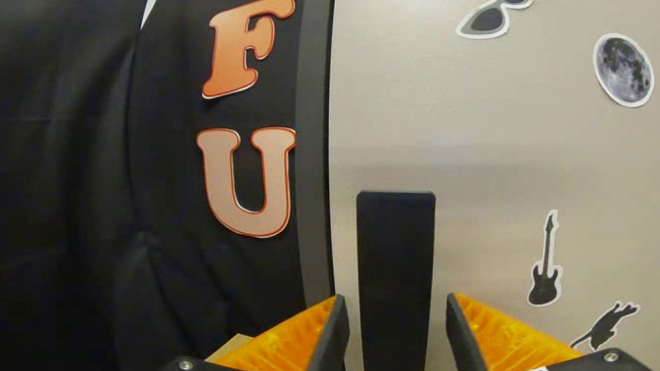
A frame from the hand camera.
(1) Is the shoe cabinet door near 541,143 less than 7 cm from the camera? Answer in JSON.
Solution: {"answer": false}
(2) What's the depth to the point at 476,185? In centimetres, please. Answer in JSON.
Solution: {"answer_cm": 13}
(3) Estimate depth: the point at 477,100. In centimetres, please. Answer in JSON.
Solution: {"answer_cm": 13}
